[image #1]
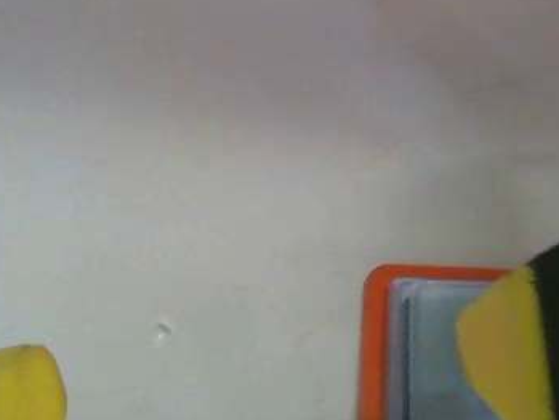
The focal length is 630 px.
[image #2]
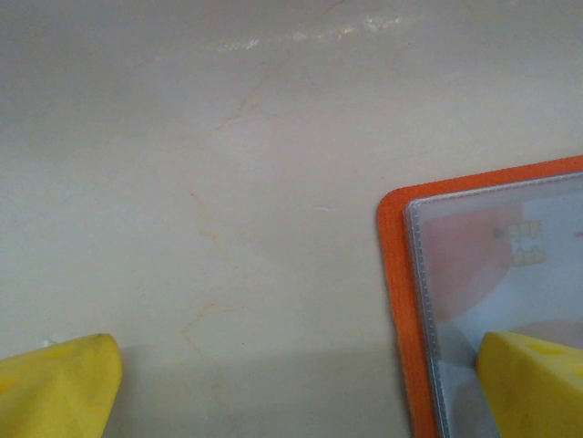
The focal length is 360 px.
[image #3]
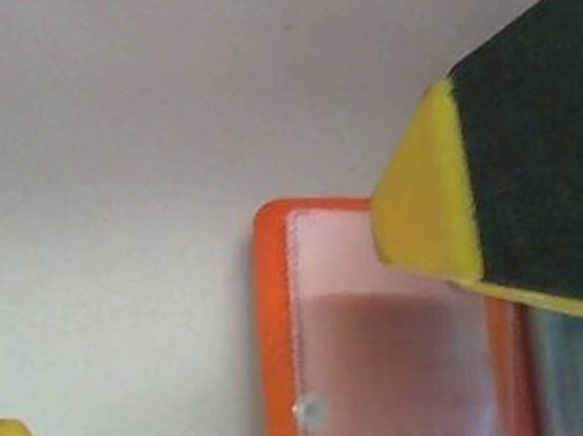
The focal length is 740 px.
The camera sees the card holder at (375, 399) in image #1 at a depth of 19 centimeters.
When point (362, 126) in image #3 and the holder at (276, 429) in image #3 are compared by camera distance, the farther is point (362, 126) in image #3.
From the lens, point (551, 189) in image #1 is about 21 centimeters away.
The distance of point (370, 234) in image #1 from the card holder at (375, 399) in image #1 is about 5 centimeters.
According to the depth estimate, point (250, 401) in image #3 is 18 centimeters from the camera.
